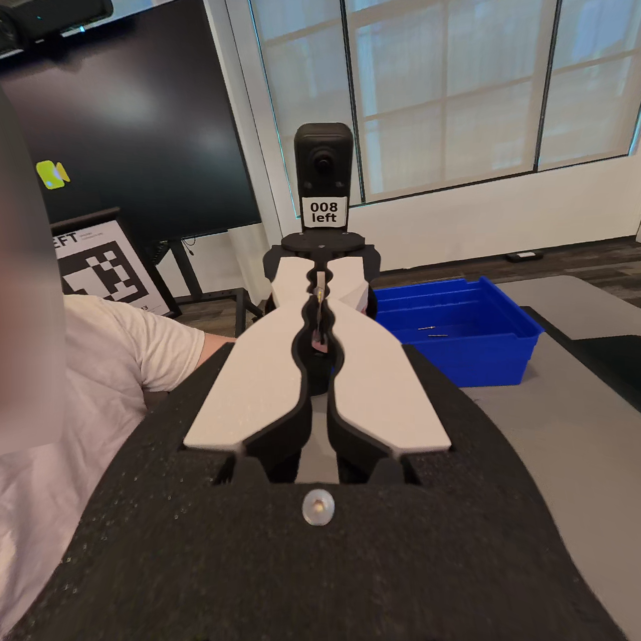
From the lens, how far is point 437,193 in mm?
2562

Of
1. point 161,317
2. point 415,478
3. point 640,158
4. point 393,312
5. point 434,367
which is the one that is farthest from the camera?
point 640,158

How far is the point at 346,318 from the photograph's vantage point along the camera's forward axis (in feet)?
0.353

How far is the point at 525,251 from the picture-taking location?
2710mm

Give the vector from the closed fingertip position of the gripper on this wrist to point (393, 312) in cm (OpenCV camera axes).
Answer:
(15.8, -0.7, 44.0)

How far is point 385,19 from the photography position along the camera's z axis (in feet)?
6.903

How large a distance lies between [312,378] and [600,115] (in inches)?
135.41

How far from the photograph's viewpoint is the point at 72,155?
149.5 centimetres

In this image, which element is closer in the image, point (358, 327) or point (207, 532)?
point (207, 532)

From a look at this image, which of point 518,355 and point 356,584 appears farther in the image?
point 518,355

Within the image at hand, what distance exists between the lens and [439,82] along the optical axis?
2.253m

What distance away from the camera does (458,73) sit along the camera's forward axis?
221.3cm

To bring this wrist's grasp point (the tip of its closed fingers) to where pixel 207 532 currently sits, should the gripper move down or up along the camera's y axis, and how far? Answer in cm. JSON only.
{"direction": "down", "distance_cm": 4.6}

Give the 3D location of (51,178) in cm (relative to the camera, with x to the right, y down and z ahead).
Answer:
(-155.7, -82.4, 155.9)

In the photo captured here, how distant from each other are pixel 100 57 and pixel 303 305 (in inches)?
78.34

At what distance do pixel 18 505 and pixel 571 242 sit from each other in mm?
3740

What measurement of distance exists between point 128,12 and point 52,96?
1.627 m

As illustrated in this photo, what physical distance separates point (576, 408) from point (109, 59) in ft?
6.950

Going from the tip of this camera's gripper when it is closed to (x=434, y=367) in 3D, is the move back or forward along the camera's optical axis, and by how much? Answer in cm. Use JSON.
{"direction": "back", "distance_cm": 5.7}

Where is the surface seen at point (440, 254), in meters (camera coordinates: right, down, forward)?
(1.257, -0.689, 2.809)

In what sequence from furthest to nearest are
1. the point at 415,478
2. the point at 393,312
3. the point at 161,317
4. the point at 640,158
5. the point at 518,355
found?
the point at 640,158 → the point at 393,312 → the point at 161,317 → the point at 518,355 → the point at 415,478

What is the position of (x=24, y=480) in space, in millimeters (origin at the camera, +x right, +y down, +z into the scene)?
(-287, 155, 261)

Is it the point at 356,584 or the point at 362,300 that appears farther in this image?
the point at 362,300

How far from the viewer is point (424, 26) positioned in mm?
2101

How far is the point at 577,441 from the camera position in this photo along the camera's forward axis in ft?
1.043

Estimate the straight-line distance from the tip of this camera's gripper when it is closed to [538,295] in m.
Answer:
0.696

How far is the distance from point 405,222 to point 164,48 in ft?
7.115
